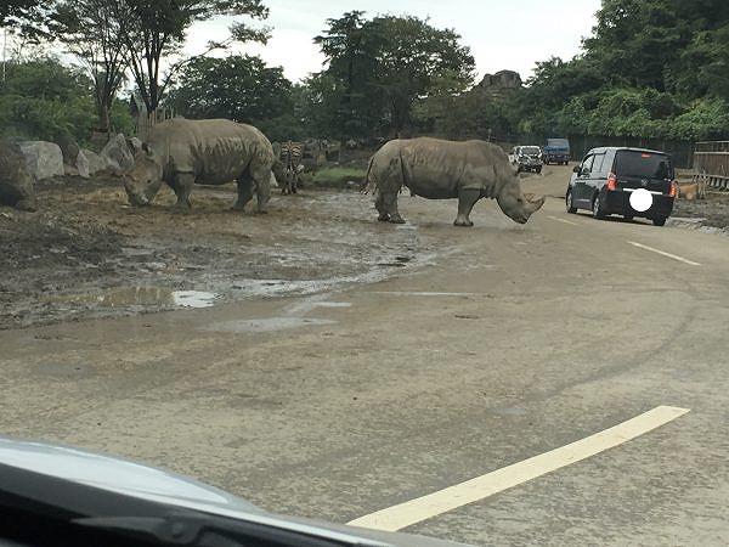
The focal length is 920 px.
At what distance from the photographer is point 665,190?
22828 millimetres

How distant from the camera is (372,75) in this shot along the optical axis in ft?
259

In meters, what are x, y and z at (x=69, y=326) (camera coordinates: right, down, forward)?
(-2.53, 0.45, 7.91)

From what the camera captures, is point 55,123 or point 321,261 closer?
point 321,261

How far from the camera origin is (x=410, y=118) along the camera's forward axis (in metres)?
79.8

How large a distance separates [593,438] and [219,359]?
295 centimetres

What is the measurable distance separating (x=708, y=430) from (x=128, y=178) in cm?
1564

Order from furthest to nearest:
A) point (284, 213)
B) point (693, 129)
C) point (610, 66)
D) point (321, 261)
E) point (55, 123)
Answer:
point (610, 66)
point (693, 129)
point (55, 123)
point (284, 213)
point (321, 261)

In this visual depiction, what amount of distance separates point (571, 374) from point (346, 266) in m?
6.73

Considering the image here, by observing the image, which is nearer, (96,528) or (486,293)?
(96,528)

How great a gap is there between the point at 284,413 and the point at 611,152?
62.8 feet

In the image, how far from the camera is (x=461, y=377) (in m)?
6.36

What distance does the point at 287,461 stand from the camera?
4.48 metres

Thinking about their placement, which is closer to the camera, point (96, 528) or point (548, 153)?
point (96, 528)

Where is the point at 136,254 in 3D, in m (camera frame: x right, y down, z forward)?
(-3.17, -0.26, 12.82)

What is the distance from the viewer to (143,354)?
6.88 meters

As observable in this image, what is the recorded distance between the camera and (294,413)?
5.34 meters

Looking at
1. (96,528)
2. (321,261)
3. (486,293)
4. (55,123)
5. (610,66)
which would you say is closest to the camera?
(96,528)

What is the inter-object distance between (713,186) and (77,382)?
4014 cm

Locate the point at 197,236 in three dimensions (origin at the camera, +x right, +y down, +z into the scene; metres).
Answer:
(-2.80, -0.62, 15.42)

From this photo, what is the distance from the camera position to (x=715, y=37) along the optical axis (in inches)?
2245

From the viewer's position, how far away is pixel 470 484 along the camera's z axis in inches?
166

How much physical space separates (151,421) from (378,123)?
75.9m
